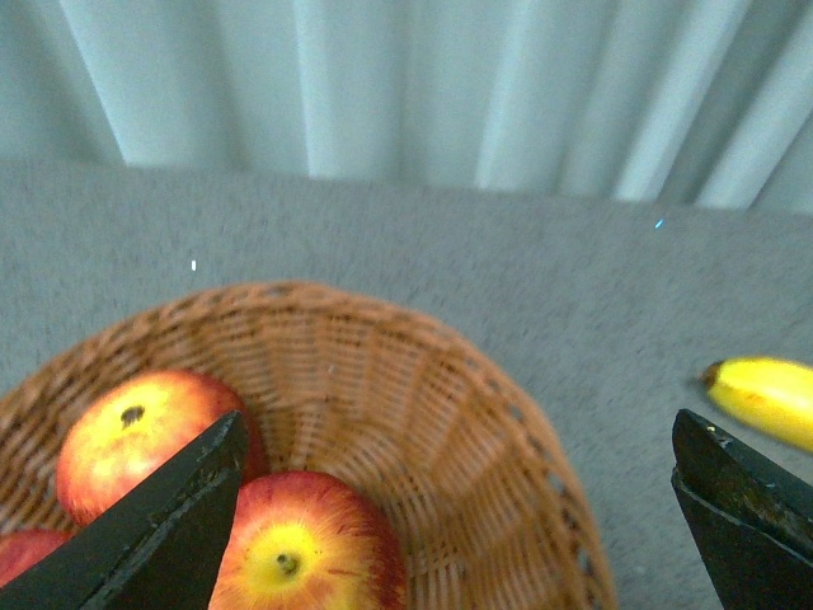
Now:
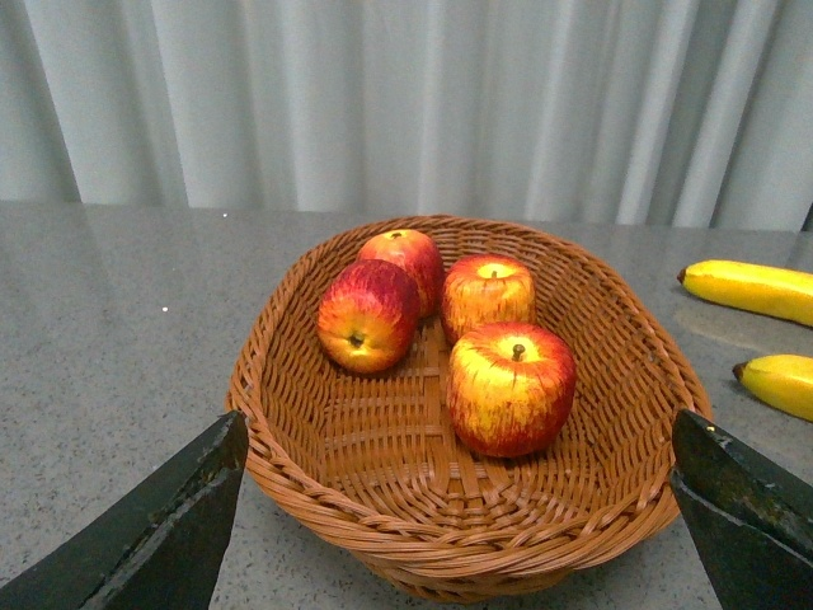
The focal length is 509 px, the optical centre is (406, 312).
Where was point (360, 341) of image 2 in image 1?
out of view
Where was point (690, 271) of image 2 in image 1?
[726, 378]
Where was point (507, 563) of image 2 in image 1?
out of view
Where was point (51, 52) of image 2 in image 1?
out of view
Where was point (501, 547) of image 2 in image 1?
out of view
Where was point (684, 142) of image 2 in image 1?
[744, 73]
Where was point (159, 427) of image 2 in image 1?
out of view
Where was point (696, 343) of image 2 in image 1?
hidden
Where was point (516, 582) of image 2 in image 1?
out of view
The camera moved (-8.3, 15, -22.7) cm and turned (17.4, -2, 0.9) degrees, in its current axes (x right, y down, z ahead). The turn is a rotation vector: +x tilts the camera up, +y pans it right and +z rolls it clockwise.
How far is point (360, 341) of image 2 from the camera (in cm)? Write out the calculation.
Same point in image 1: out of view, so can't triangulate
Depth: about 32.3 cm
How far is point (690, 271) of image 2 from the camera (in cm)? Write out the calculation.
Same point in image 1: (726, 378)
Lens distortion: small
Corrected for the turn = (726, 378) rotated by (-17.4, 2, -0.9) degrees = (785, 545)
Disparity in y = 545 - 271 = 274 px
Pixels from centre = 545 - 312 = 233 px
Depth = (focal length * move down - pixels from centre * move ahead) / disparity = (509 * 15 - 233 * (-22.7)) / 274 = (7635 - (-5289.1)) / 274 = 12924.1 / 274 = 47.2 cm
